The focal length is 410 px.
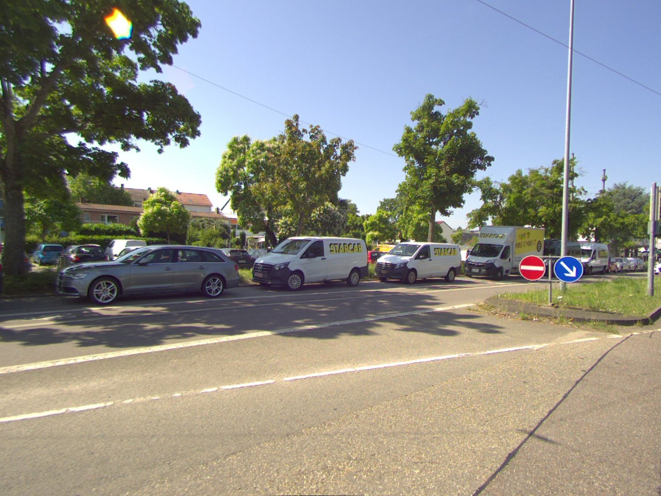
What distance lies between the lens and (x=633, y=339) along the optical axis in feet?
24.2

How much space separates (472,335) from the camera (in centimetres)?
720

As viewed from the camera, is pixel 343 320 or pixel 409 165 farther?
pixel 409 165

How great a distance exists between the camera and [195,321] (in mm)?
7626

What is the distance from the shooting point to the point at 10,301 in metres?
9.60

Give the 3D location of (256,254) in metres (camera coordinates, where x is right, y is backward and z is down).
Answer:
(-2.74, -14.94, 0.25)

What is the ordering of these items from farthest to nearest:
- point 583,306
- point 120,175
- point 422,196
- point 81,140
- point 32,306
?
point 422,196, point 120,175, point 81,140, point 583,306, point 32,306

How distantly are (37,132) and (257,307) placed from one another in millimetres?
9014

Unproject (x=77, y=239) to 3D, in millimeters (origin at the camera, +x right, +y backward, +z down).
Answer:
(-23645, -37328, -768)

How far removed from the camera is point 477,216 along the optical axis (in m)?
29.9

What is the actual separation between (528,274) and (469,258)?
14357 mm

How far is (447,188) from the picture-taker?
79.3 ft

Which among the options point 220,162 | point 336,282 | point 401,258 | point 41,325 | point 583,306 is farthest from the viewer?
point 220,162

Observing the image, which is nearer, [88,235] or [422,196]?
[422,196]

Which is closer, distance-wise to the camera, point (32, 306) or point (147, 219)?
point (32, 306)

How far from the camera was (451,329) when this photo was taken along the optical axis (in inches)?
304

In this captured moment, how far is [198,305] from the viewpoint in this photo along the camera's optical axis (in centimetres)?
971

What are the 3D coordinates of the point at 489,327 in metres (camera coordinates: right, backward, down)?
(3.10, -8.03, 1.49)

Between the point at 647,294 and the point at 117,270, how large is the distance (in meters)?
16.1

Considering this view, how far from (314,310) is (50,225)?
124ft

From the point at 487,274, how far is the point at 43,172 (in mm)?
23306

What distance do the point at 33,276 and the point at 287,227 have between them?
97.8 ft

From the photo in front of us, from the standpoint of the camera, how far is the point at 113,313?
8.42 meters
